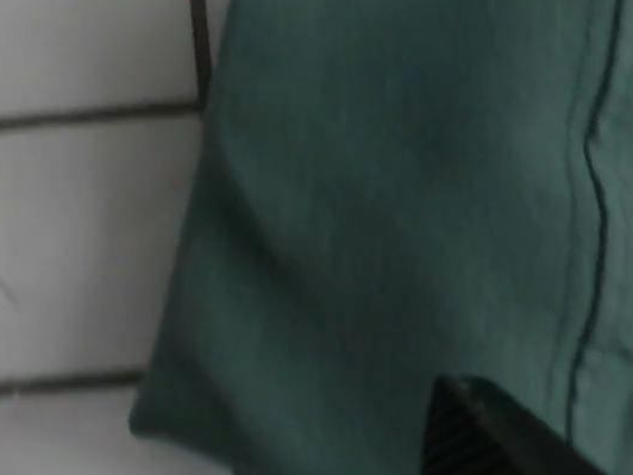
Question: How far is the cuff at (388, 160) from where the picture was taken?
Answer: 17.0 centimeters from the camera.

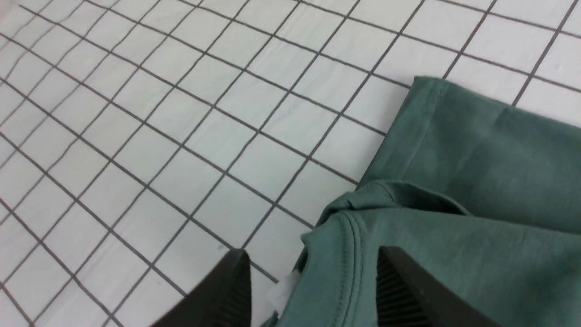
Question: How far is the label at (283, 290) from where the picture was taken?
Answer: 26.4 centimeters from the camera.

